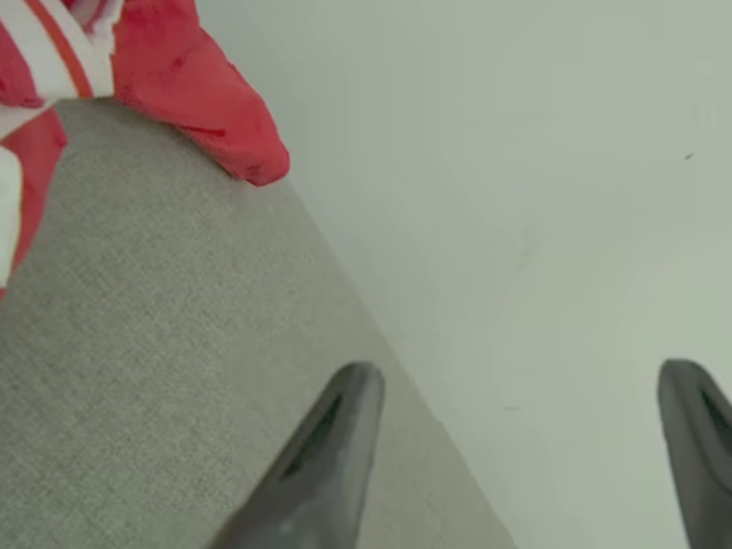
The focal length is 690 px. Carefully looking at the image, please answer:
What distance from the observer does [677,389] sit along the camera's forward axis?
8.8cm

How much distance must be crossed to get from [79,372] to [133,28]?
0.117 metres

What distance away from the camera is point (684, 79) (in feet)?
1.652

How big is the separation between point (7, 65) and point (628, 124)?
1.526 ft

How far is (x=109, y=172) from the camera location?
0.251 m

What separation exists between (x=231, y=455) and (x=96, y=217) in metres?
0.087

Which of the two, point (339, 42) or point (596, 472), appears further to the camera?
point (596, 472)

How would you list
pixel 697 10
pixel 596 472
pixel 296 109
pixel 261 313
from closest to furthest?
1. pixel 261 313
2. pixel 697 10
3. pixel 296 109
4. pixel 596 472

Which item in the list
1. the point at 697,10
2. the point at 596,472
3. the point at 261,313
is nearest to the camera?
the point at 261,313

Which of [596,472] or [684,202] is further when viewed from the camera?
[596,472]

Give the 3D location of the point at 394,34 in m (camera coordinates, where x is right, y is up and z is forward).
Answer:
(0.022, 0.183, 0.534)

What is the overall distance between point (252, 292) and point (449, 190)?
1.039ft

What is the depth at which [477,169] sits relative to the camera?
568mm

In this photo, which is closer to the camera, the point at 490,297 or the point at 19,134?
the point at 19,134

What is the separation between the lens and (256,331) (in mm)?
287

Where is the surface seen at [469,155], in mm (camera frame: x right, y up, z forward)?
(84, 97, 564)

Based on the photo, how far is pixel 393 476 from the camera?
34.0 centimetres

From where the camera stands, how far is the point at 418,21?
52.7 cm

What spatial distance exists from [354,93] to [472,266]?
0.177 meters

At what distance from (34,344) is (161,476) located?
0.167ft

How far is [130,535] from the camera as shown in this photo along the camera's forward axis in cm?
19.6

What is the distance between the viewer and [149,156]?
275 mm

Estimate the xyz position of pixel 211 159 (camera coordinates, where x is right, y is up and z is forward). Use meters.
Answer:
(-0.064, 0.049, 0.314)
